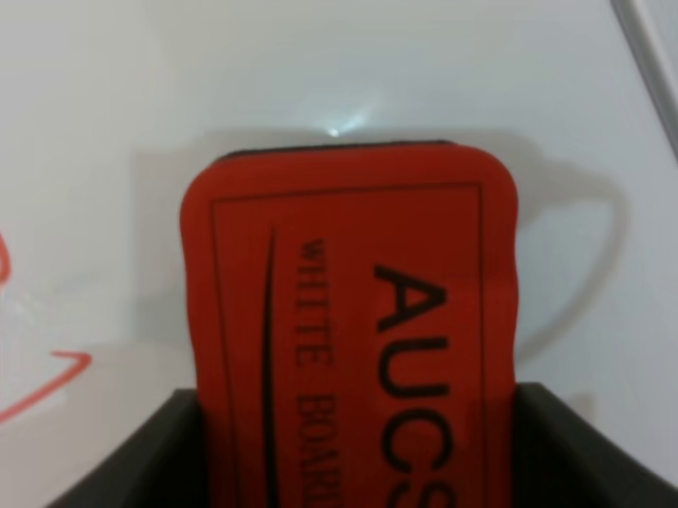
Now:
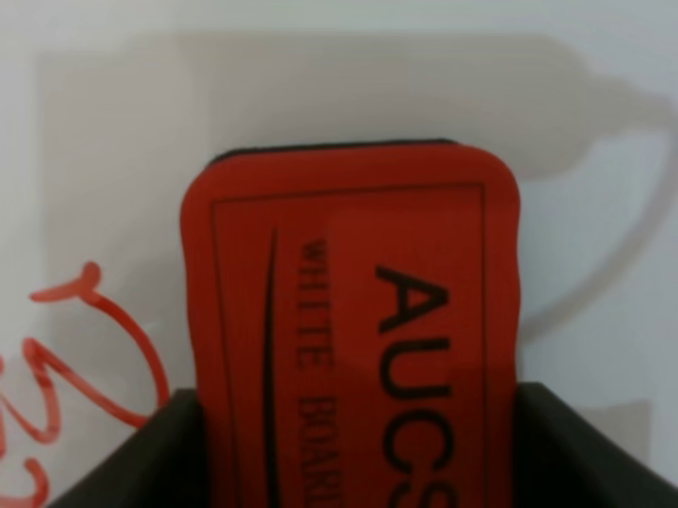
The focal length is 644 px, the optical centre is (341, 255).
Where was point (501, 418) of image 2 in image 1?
moved
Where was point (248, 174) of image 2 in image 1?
moved
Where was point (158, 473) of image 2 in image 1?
on the gripper
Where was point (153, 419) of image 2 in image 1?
on the gripper
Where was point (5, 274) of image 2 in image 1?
out of view
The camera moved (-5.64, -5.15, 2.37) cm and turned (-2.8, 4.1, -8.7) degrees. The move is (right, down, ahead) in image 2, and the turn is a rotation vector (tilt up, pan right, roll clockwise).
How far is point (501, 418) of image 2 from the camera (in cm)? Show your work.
Same point in image 1: it moved, so can't triangulate
Estimated depth ~ 11.1 cm
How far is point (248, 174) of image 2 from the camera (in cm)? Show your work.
Same point in image 1: it moved, so can't triangulate
Estimated depth ~ 10.2 cm
